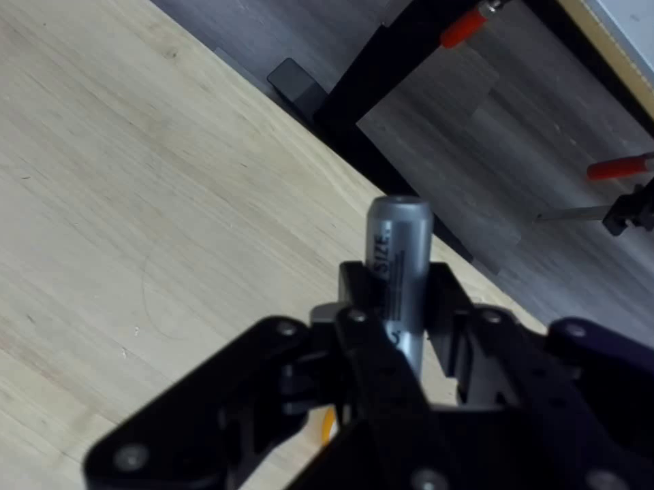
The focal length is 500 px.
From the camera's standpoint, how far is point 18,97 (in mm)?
311

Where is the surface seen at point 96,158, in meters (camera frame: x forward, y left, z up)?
(0.321, 0.151, 0.056)

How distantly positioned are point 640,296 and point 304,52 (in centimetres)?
120.2

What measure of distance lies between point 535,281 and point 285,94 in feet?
2.824

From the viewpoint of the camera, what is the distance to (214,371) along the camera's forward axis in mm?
102

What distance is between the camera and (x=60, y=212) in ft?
1.033

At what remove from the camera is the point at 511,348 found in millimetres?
111

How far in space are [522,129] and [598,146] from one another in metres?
0.252

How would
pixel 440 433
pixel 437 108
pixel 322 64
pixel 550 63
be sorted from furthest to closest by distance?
pixel 550 63, pixel 437 108, pixel 322 64, pixel 440 433

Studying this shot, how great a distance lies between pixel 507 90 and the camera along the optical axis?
4.724ft

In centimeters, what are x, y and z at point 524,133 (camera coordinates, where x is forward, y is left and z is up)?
(144.8, -55.8, 31.7)

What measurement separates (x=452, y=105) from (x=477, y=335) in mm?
1371

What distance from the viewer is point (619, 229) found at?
51.9 centimetres

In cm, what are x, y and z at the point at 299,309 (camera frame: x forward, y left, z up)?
(35.0, 2.0, -4.6)

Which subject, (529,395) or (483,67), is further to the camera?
(483,67)

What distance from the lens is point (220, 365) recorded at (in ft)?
0.344

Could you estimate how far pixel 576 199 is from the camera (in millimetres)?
1478

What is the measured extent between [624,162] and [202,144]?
462 millimetres

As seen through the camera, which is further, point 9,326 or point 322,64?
point 322,64

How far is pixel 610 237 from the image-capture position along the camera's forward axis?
150.1 centimetres

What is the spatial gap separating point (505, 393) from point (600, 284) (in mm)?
1582

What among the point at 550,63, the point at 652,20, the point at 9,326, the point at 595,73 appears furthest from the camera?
the point at 550,63

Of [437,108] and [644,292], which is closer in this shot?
[437,108]
